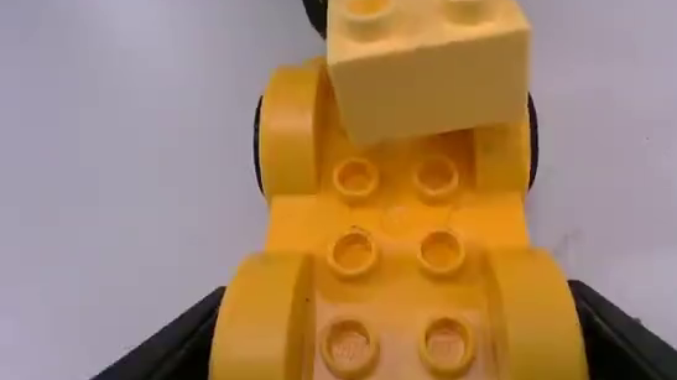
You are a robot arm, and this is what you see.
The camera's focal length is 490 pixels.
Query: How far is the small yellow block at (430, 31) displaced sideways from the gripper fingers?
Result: 0.4 cm right
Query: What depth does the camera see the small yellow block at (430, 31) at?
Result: 7.8 cm
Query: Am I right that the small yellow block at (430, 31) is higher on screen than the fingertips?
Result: yes
